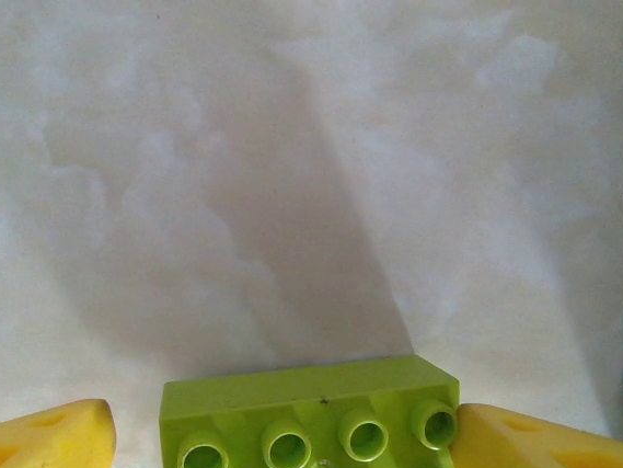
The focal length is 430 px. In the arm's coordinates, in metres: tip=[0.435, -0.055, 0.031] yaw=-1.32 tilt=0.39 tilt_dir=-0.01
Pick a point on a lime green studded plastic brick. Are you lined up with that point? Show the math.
Lime green studded plastic brick: pixel (290, 446)
Going straight down, the gripper lands at: (283, 423)
Offset right in the picture ≈ 0.001 m
Offset up in the picture ≈ -0.002 m
Picture right, in the arm's axes = (cos(yaw), sin(yaw)) = (cos(-1.32), sin(-1.32)) = (0.248, -0.969)
Picture up, in the arm's axes = (-sin(yaw), cos(yaw)) = (0.969, 0.248)
Move = offset right × picture right + offset up × picture up = 0.001 × (0.248, -0.969) + (-0.002) × (0.969, 0.248) = (-0.002, -0.001) m
New position = tip + move = (0.435, -0.055) + (-0.002, -0.001) = (0.433, -0.056) m
Distance to move = √((-0.002)² + (-0.001)²) = 0.002 m
Lined up (within 0.02 m)? 0.002 < 0.02, so yes
